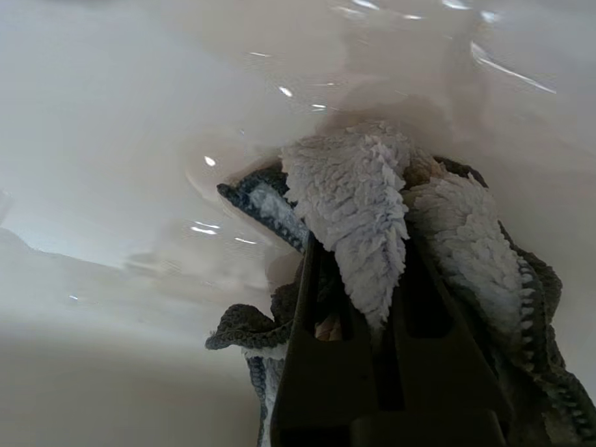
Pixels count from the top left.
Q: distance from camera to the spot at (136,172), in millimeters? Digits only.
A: 135
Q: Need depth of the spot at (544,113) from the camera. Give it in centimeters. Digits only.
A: 10.9
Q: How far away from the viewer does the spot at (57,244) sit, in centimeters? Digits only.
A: 15.1
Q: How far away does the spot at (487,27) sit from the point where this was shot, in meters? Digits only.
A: 0.101
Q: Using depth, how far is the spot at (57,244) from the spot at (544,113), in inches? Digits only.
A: 6.3
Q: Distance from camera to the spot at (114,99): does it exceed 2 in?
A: yes
